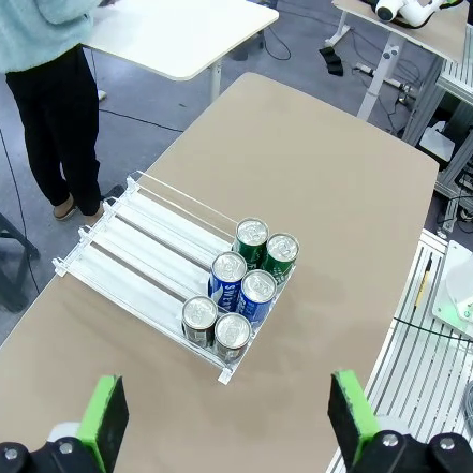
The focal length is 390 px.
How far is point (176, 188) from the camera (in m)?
0.792
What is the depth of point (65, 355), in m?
0.618
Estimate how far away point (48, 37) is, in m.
0.817
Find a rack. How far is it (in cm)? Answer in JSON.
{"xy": [145, 256], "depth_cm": 71.2}
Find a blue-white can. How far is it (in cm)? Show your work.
Location: (228, 268)
Opposite edges: (210, 276), (240, 284)
Size in pixels = √((240 − 210)² + (284 − 276)²) = 31 px
True size ≈ 4.5 cm
Depth = focal length × true size ÷ size in pixels = 390 × 4.5 ÷ 31 = 56.6 cm
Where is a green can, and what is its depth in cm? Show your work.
Location: (252, 231)
Opposite edges: (235, 240), (265, 247)
Size in pixels = √((265 − 235)² + (247 − 240)²) = 31 px
True size ≈ 4.8 cm
Depth = focal length × true size ÷ size in pixels = 390 × 4.8 ÷ 31 = 60.4 cm
